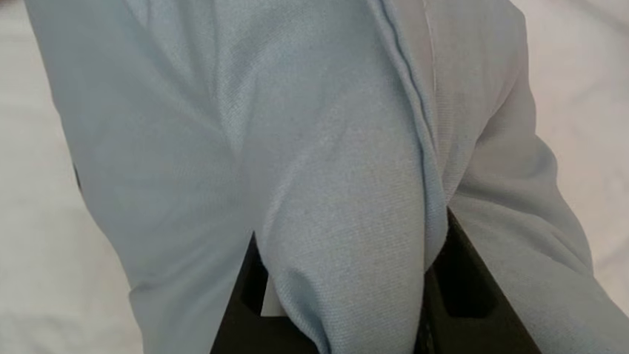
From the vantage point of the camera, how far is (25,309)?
1.369ft

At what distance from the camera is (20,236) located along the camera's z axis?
450 millimetres

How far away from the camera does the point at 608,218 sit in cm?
51.0

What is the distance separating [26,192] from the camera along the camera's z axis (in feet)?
1.552

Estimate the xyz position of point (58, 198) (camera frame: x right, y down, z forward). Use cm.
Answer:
(-25.3, 2.2, 47.2)

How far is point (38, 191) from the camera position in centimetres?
47.5

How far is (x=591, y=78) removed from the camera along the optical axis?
61.0cm

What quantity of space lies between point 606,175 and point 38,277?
1.964ft

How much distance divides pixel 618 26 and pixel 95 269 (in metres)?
0.710

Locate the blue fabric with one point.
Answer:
[329,169]

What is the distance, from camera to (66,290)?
42.8cm

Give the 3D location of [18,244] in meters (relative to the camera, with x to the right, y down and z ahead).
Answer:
(-0.278, 0.063, 0.446)

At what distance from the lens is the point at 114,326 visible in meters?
0.415

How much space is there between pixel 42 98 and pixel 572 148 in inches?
23.65

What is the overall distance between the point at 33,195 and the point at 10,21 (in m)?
0.257
